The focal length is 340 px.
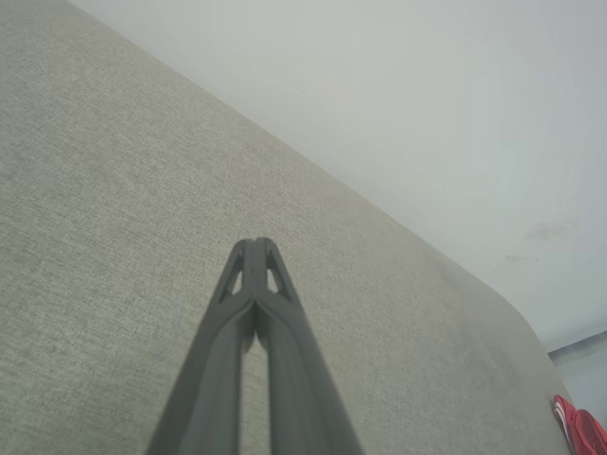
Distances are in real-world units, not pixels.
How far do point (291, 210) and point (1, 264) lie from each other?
9.55 inches

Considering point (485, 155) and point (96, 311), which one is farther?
point (485, 155)

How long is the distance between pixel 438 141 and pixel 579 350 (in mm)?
947

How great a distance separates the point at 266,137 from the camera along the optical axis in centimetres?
43.0

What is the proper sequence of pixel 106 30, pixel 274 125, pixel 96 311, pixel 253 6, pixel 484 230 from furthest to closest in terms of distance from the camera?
pixel 484 230 → pixel 274 125 → pixel 253 6 → pixel 106 30 → pixel 96 311

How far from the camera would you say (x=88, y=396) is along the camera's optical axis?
0.486ft

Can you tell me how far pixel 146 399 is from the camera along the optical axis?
16.4cm

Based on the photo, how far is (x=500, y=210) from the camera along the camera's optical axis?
0.782 metres

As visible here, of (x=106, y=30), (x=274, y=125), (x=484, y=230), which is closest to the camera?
(x=106, y=30)

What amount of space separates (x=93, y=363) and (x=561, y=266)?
1060 millimetres

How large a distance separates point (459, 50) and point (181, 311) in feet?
1.946

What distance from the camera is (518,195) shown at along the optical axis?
75.4 centimetres

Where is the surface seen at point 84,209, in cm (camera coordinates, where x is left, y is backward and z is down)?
(13.6, -19.7, -1.1)

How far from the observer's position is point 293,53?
55.7cm

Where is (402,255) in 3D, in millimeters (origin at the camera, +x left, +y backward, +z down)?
(-128, -458, 35)

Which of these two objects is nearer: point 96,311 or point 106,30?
point 96,311

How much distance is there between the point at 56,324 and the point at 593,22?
786 mm

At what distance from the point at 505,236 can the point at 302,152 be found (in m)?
0.528

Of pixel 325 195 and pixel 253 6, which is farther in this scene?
pixel 253 6

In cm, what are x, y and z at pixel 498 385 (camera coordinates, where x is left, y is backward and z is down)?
(-22.6, -40.9, 18.4)

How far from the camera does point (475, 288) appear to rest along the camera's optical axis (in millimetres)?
587

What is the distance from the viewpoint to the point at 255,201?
31.6 centimetres

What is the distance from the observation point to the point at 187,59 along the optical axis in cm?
55.7
